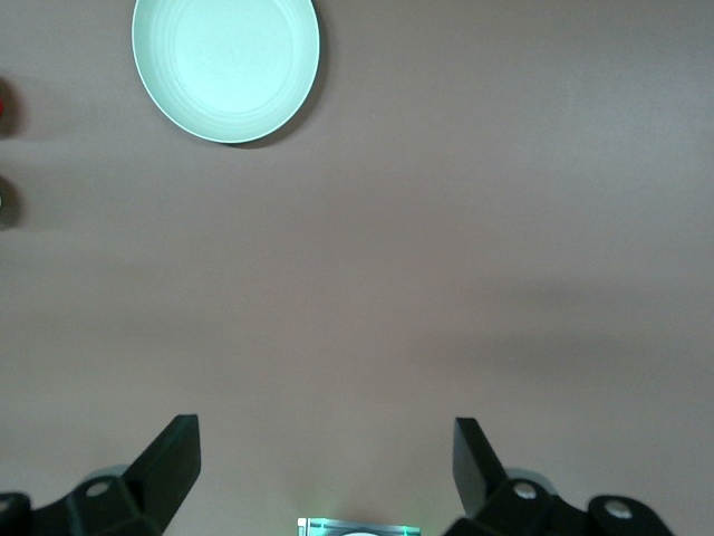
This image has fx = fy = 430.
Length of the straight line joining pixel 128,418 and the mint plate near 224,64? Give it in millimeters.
I'd say 526 mm.
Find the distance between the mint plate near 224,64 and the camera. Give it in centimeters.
Looks like 53.6 cm.
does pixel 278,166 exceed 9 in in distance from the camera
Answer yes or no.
Yes.
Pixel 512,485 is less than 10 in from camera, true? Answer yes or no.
Yes.
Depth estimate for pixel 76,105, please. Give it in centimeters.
Roughly 55.8 cm.
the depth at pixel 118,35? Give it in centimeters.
Estimated at 53.7 cm.
